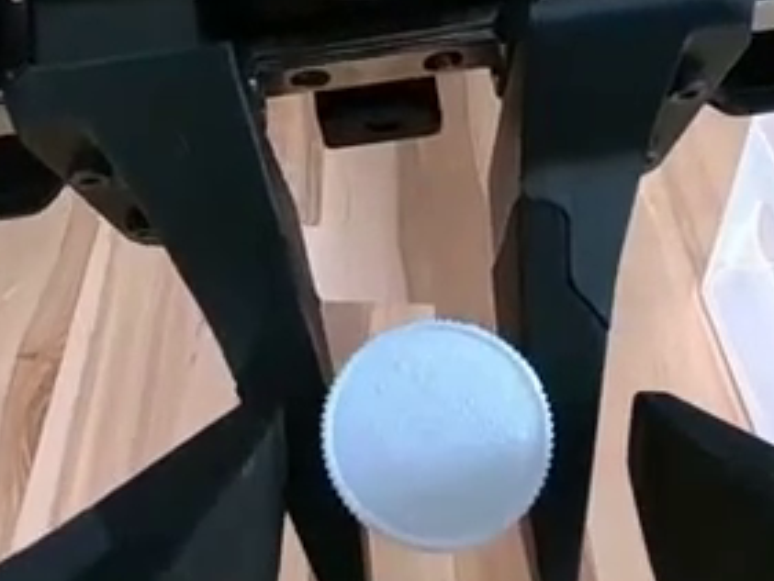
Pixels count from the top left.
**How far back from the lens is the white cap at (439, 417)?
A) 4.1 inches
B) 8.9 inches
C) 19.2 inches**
A

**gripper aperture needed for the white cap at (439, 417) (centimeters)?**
2.6 centimeters.

